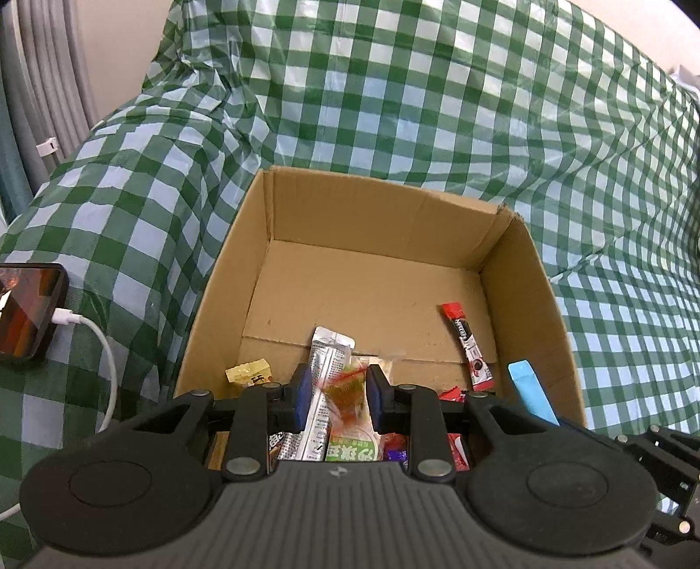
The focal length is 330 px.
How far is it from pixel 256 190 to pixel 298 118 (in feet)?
0.741

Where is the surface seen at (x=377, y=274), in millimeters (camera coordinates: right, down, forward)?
(41, -20, 361)

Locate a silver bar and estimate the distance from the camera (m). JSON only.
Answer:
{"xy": [323, 363], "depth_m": 0.267}

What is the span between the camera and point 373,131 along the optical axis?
1.467ft

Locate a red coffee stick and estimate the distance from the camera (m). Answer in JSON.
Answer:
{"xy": [466, 345], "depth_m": 0.306}

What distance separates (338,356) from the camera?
0.883 feet

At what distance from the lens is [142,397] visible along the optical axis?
0.722ft

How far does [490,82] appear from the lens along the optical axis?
0.388 metres

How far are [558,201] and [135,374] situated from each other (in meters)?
0.618

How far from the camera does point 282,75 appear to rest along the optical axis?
39.2 cm

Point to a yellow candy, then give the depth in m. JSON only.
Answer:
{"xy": [249, 374], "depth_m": 0.253}

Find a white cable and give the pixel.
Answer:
[112, 370]

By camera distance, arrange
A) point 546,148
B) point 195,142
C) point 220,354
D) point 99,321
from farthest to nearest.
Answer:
point 546,148 > point 195,142 > point 220,354 > point 99,321

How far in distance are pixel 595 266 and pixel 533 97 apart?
31.6cm

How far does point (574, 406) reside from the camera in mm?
186

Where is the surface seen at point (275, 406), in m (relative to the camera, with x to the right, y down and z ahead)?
(-0.020, 0.036, 0.096)

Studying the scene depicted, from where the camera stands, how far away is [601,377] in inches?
13.11

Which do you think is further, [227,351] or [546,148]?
[546,148]

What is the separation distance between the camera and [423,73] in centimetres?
39.4

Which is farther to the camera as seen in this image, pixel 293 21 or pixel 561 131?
pixel 561 131

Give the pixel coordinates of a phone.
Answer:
(26, 313)

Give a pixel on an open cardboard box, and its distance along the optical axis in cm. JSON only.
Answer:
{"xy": [525, 280], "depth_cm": 28.6}

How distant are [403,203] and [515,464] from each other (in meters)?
0.295
